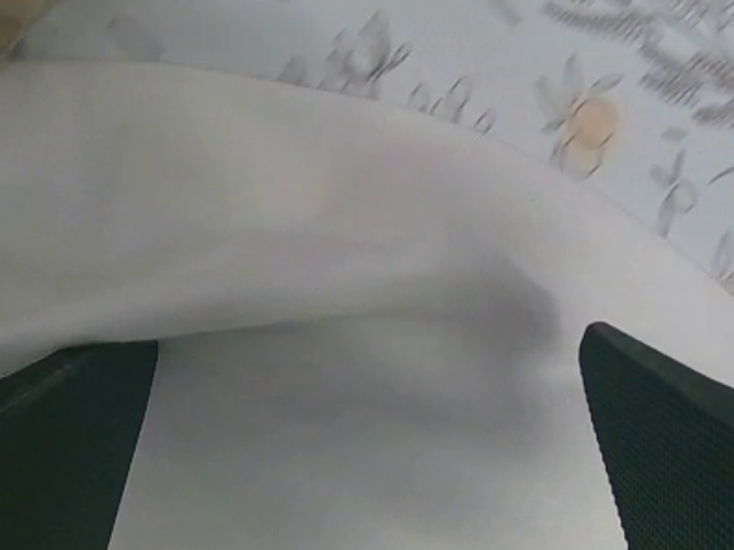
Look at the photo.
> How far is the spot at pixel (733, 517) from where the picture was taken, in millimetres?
about 87 millimetres
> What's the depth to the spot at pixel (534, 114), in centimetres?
about 15.9 centimetres
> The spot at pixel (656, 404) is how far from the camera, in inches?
about 4.3 inches
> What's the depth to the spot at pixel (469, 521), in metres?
about 0.163 metres
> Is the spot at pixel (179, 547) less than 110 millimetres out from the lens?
no
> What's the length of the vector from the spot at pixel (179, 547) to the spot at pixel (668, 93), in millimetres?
about 146 millimetres
